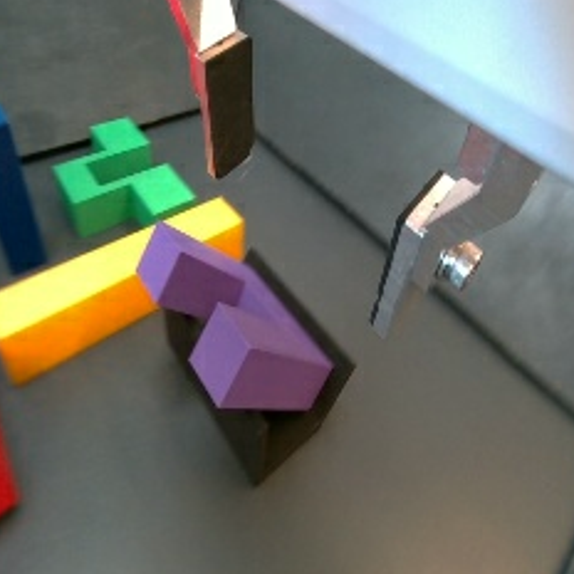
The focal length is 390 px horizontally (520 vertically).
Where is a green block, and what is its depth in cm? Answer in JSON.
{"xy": [117, 184], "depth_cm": 38.0}
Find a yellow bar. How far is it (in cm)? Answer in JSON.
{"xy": [38, 322], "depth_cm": 26.5}
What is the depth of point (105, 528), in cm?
22.8
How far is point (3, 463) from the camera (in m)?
0.222
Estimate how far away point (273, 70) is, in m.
0.531
